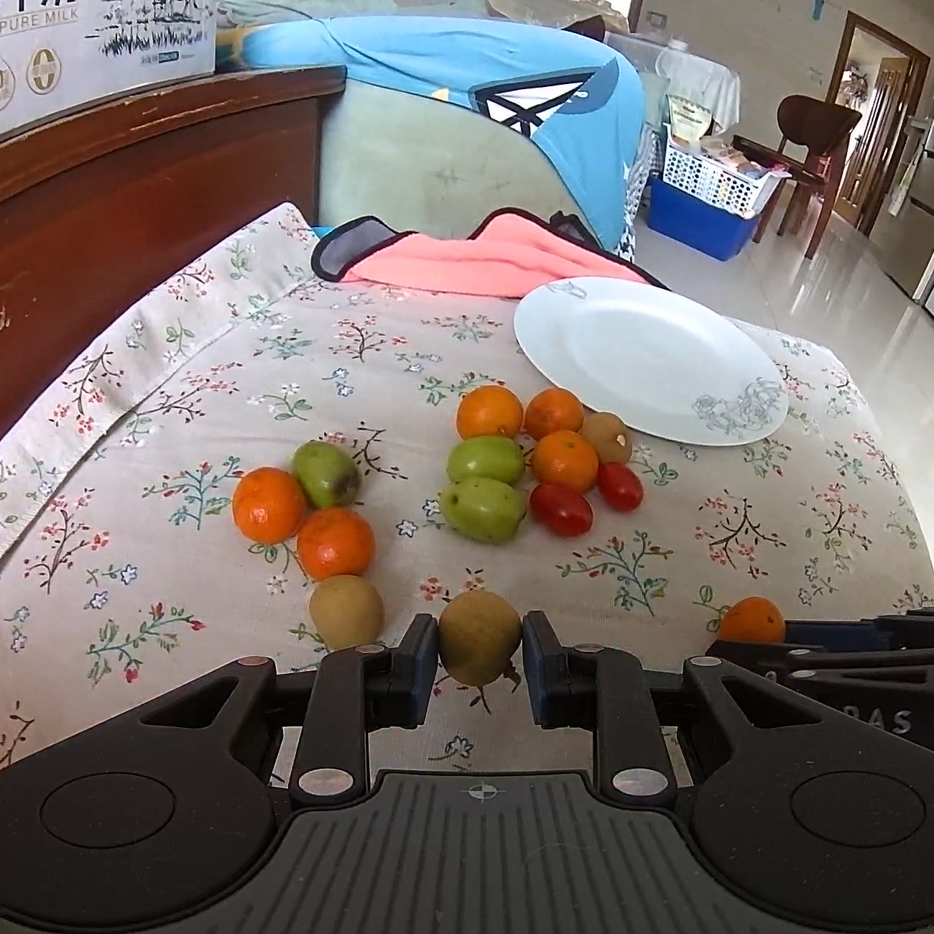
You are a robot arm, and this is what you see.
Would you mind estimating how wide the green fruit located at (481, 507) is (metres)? About 0.035 m.
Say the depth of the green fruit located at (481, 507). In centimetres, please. It's about 22.2 cm away.
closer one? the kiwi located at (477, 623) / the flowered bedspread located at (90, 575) The kiwi sits closer.
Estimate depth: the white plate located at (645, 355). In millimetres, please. About 365 mm from the camera.
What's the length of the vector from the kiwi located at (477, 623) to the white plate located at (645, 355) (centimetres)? Straight line: 28.6 cm.
